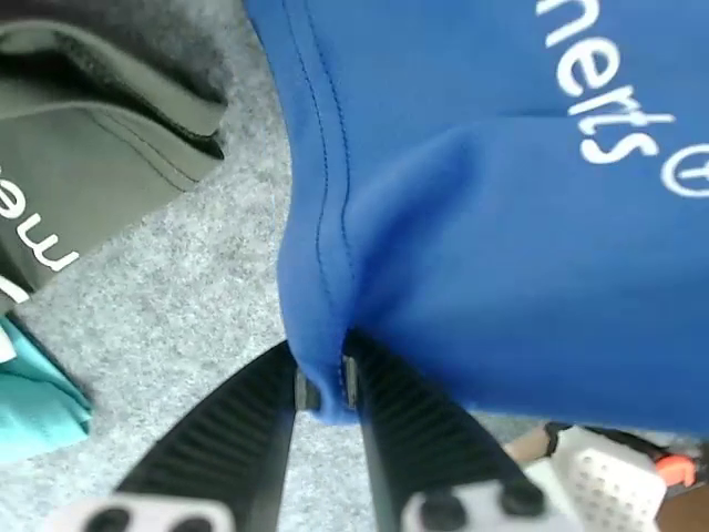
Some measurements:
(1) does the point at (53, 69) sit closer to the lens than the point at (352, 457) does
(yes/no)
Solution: yes
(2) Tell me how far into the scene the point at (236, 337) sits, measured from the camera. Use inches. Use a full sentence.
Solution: Seen from the camera, the point at (236, 337) lies at a depth of 8.3 inches.
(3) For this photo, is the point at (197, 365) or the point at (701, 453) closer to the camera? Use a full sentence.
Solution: Out of the point at (197, 365) and the point at (701, 453), closest to the camera is the point at (197, 365).
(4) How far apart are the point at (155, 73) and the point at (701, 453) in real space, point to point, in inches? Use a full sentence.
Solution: The direct distance between the point at (155, 73) and the point at (701, 453) works out to 11.6 inches.
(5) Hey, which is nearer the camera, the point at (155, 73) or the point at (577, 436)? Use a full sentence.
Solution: From the camera's viewpoint, the closer of the point at (155, 73) and the point at (577, 436) is the point at (155, 73).
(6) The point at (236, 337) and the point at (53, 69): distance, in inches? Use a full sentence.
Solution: Measured in 3D, the distance from the point at (236, 337) to the point at (53, 69) is 4.6 inches.
